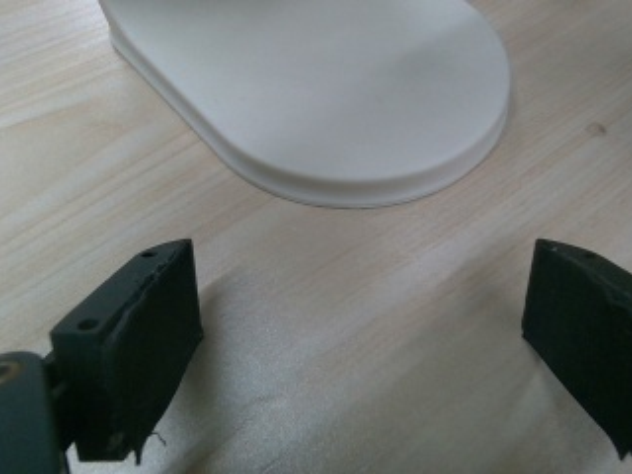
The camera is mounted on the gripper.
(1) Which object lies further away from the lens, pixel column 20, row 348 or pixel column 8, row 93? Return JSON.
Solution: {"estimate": "pixel column 8, row 93"}
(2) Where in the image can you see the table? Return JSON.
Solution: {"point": [20, 178]}
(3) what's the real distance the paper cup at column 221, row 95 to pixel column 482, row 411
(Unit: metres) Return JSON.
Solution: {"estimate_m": null}
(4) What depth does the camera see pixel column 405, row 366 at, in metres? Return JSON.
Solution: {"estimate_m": 0.104}
